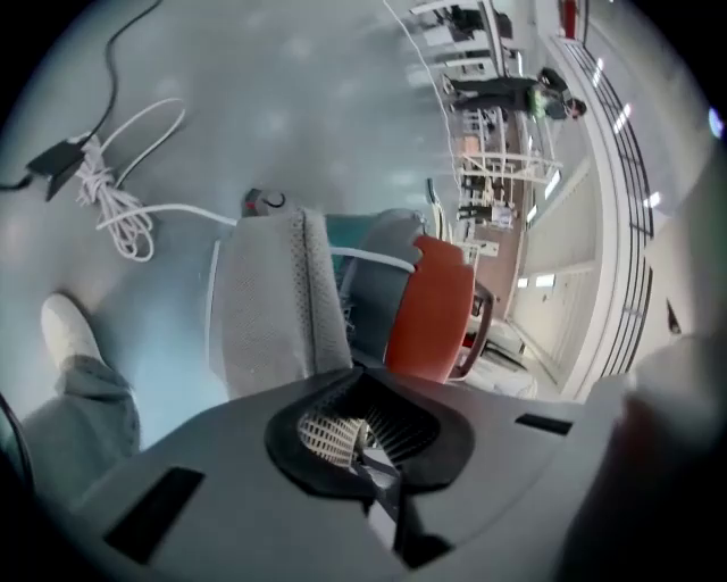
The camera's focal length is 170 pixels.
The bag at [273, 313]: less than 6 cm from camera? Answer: no
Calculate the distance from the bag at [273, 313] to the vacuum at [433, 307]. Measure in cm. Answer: It's about 13.0 cm.
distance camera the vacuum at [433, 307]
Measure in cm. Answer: 14.2 cm, roughly.
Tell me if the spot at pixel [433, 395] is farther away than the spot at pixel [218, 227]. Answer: no
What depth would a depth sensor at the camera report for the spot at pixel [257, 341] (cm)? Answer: 11.8 cm, roughly.
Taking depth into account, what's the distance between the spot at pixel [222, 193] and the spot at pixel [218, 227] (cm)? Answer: They're about 7.4 cm apart.
